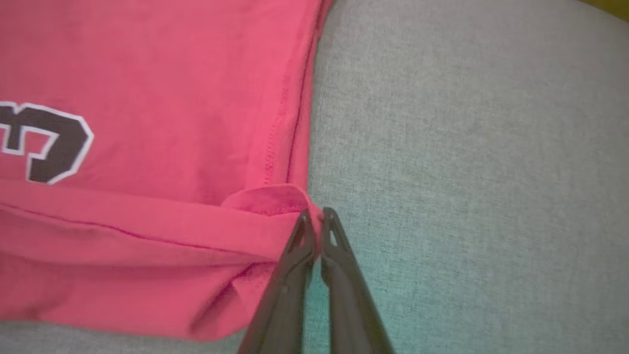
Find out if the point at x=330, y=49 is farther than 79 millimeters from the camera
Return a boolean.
True

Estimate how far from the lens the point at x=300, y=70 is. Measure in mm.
133 millimeters.

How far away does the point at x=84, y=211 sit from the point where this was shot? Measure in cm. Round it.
10 centimeters.

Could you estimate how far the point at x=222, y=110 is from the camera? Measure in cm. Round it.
13 centimeters.

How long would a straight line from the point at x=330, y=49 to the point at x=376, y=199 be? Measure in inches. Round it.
4 inches.

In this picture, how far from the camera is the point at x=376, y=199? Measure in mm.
135 millimeters.

